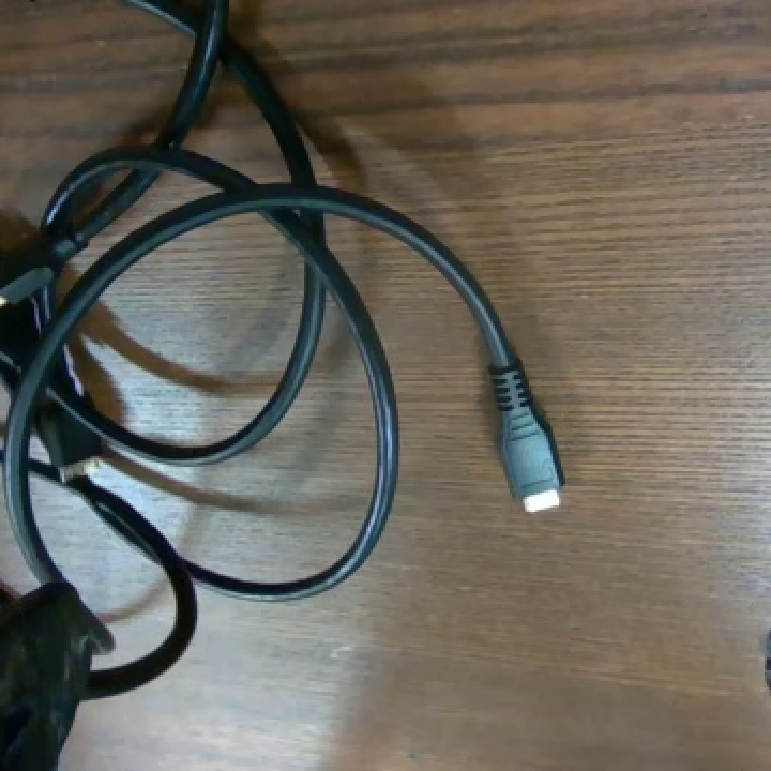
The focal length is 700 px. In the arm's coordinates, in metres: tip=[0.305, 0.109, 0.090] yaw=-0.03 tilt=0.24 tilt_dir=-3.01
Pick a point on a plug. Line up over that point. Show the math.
Plug: pixel (530, 457)
Where the gripper would land: (516, 355)
Error right in the image ≈ 0.006 m
Error up in the image ≈ -0.027 m
Image right, in the arm's axes = (cos(yaw), sin(yaw)) = (cos(-0.03), sin(-0.03)) = (1.000, -0.030)
Image up, in the arm's axes = (-sin(yaw), cos(yaw)) = (0.030, 1.000)
Move = error right * image right + error up * image up = 0.006 * (1.000, -0.030) + (-0.027) * (0.030, 1.000) = (0.005, -0.027) m
Target = tip + move = (0.305, 0.109) + (0.005, -0.027) = (0.310, 0.082) m
Length of the move = sqrt(0.005^2 + (-0.027)^2) = 0.027 m
Lined up before the move (within 0.02 m)? 0.027 >= 0.02, so no
